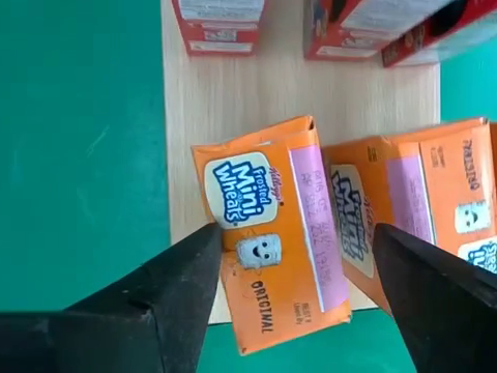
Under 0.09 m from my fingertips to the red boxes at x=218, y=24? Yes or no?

No.

